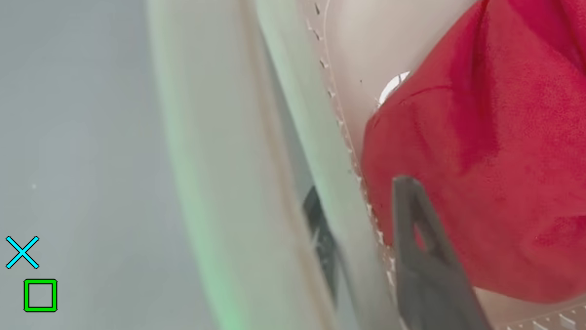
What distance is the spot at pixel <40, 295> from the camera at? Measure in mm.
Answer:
I'd say 236 mm.
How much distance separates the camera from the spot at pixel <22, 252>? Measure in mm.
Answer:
Its depth is about 236 mm.
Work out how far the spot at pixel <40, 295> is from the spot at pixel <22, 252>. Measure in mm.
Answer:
Straight line: 21 mm.
